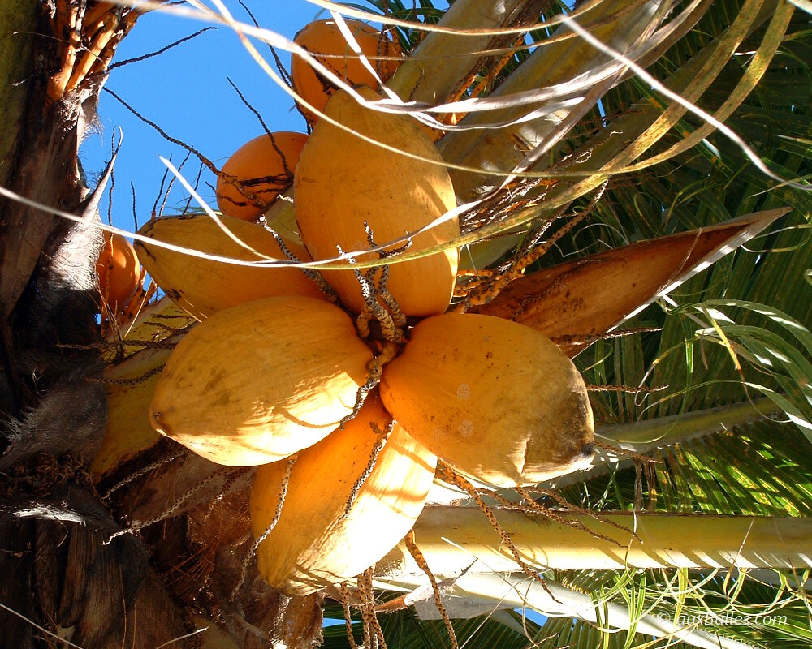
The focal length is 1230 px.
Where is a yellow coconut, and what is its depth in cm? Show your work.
Pixel: (377, 201)
Endpoints: (330, 99), (429, 315)
Apparent size = √((429 − 330)² + (315 − 99)²) = 238 px
Physical size ≈ 24.0 cm
Distance from the camera = focal length × physical size ÷ apparent size = 1230 × 24.0 ÷ 238 = 124.0 cm
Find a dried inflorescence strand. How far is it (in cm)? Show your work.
Pixel: (269, 526)
Endpoints: (232, 601), (297, 453)
Apparent size = √((297 − 232)² + (601 − 453)²) = 162 px
Physical size ≈ 16.3 cm
Distance from the camera = focal length × physical size ÷ apparent size = 1230 × 16.3 ÷ 162 = 123.8 cm
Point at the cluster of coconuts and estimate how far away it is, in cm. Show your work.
Pixel: (335, 354)
Endpoints: (299, 37), (404, 532)
Apparent size = √((404 − 299)² + (532 − 37)²) = 506 px
Physical size ≈ 50.4 cm
Distance from the camera = focal length × physical size ÷ apparent size = 1230 × 50.4 ÷ 506 = 122.5 cm
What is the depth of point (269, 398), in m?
1.148
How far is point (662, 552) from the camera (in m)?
1.536
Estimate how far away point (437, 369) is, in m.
1.201
